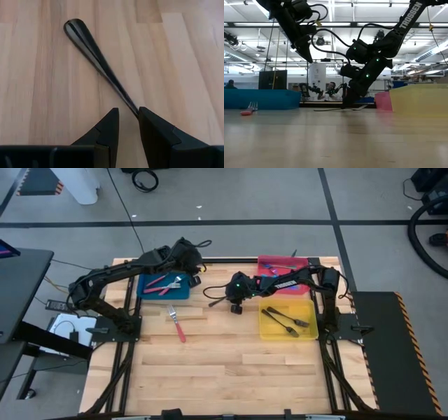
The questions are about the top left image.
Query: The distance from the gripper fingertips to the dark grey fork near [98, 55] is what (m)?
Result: 0.06 m
